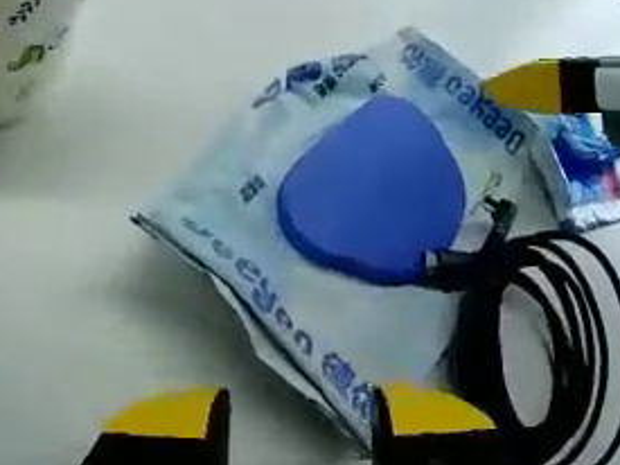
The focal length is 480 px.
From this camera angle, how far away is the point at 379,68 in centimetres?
23.7

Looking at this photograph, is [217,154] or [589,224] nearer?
[217,154]

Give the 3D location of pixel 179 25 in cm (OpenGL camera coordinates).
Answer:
(-6.4, 9.9, -20.9)

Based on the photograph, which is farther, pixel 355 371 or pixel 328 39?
pixel 328 39

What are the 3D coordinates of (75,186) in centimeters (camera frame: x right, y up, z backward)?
(-8.1, 1.5, -15.0)

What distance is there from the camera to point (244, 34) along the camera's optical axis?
0.739 feet

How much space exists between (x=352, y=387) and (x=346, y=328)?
28 millimetres

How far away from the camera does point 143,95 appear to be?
0.181m

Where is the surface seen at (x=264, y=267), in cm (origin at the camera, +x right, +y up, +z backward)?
(-1.5, -1.1, -15.4)

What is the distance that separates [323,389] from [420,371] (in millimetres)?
48

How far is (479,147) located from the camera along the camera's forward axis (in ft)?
0.780

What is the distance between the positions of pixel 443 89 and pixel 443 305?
0.124 meters

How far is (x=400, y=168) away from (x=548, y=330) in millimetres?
112

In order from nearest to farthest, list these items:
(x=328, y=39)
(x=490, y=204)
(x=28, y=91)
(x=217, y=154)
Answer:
(x=28, y=91), (x=217, y=154), (x=490, y=204), (x=328, y=39)

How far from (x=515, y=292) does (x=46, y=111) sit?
8.69 inches

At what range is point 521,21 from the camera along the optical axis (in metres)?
0.422

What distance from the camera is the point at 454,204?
210mm

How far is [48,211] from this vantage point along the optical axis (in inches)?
5.58

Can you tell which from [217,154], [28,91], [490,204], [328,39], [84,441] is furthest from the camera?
[328,39]

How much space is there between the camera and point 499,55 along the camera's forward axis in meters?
0.347

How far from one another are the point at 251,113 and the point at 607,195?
0.271 metres

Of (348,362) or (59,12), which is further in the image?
(348,362)

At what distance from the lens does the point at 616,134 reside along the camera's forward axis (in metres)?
0.201
